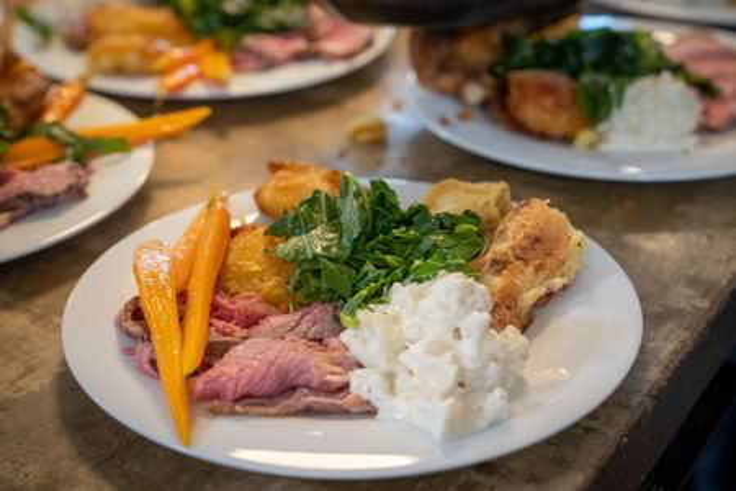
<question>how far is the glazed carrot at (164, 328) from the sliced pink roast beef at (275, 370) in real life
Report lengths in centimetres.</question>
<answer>~6.4 centimetres.</answer>
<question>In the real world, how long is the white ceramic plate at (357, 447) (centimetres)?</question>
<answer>~24.7 centimetres.</answer>
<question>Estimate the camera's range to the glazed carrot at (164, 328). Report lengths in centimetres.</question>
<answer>~66.2 centimetres.</answer>
